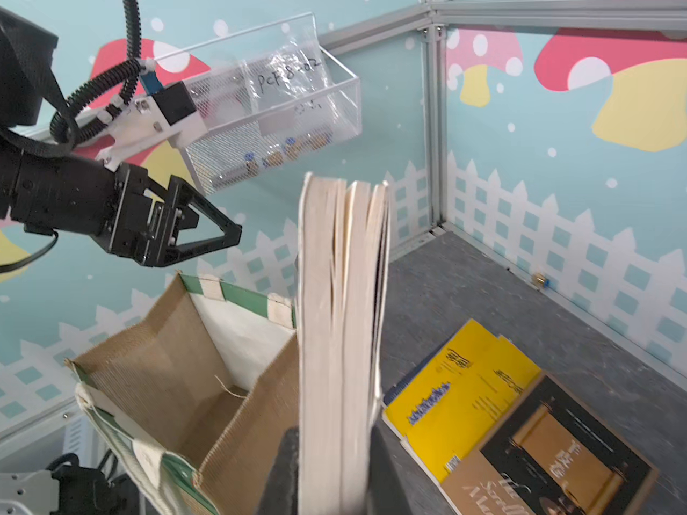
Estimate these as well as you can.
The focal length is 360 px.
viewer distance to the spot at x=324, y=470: 72 millimetres
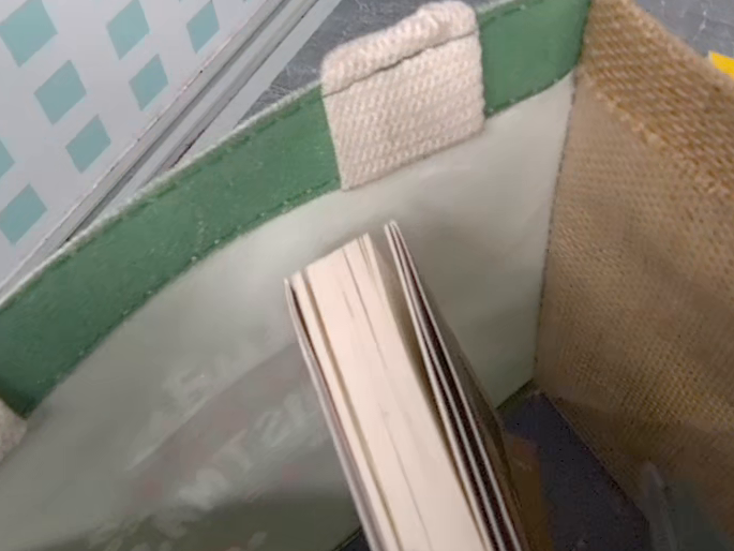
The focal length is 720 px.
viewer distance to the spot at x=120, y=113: 408 millimetres
